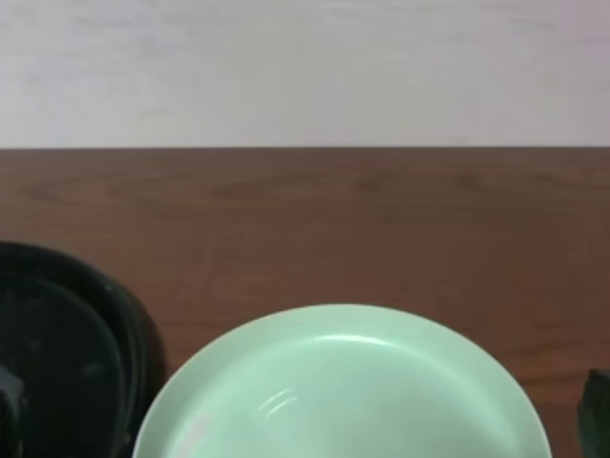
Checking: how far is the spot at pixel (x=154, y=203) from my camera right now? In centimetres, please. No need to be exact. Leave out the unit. 52
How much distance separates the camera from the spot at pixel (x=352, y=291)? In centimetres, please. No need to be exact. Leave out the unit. 40
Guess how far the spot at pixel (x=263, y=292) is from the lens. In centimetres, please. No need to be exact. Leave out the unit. 41
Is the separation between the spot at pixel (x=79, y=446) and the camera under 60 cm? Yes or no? yes
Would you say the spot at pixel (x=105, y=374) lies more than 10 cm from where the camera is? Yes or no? yes
